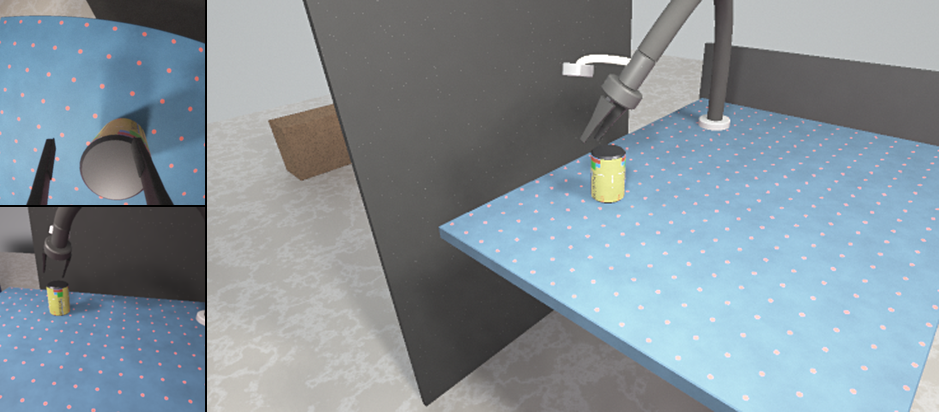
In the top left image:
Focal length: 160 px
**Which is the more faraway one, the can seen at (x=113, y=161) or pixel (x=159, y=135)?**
Pixel (x=159, y=135), I'd say.

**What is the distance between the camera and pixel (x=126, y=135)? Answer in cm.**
It's roughly 15.2 cm from the lens.

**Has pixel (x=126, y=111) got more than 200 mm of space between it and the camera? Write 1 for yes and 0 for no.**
1

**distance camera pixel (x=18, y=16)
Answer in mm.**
278 mm or so.

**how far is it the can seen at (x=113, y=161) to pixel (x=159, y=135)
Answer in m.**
Approximately 0.126 m.

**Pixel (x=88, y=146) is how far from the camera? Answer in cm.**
It's 15.4 cm away.

